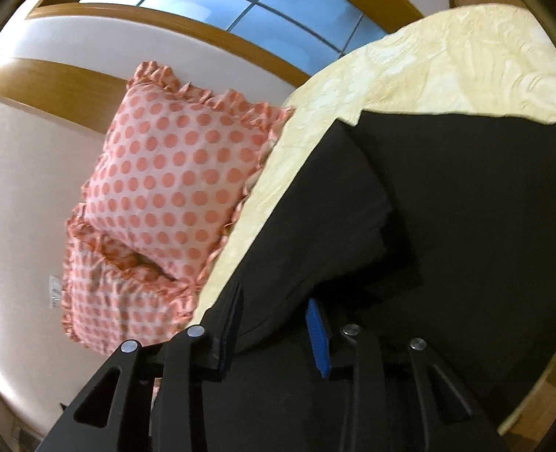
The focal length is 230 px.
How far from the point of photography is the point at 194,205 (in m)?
0.392

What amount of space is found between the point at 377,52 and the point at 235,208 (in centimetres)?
34.7

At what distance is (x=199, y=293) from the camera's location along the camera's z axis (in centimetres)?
43.7

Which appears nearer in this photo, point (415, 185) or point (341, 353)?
point (341, 353)

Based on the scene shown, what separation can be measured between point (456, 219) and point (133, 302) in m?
0.627

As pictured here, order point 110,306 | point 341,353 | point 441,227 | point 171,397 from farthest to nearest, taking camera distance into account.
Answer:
point 110,306
point 441,227
point 341,353
point 171,397

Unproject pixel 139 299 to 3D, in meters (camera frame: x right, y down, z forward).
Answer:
(-0.350, 0.185, 0.469)

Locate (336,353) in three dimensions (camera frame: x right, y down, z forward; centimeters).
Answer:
(2.1, 4.4, 6.6)

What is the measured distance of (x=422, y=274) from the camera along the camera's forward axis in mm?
90

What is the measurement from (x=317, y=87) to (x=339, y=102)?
11.7 cm

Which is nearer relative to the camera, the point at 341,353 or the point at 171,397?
the point at 171,397

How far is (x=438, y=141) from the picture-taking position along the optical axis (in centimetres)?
9.3

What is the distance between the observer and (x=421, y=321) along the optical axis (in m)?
0.081

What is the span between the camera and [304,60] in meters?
0.854

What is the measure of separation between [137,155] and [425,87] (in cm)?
46.1

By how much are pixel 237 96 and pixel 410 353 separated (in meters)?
0.503

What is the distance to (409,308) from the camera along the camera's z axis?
0.090 meters

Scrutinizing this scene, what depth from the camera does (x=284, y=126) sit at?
371mm

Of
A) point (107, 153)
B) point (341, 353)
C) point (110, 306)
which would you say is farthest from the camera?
point (110, 306)

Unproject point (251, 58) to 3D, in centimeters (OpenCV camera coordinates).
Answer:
(-7.3, -48.0, 51.0)

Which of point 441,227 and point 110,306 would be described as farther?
point 110,306

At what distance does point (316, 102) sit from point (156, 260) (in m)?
0.445

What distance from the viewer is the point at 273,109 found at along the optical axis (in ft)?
1.429
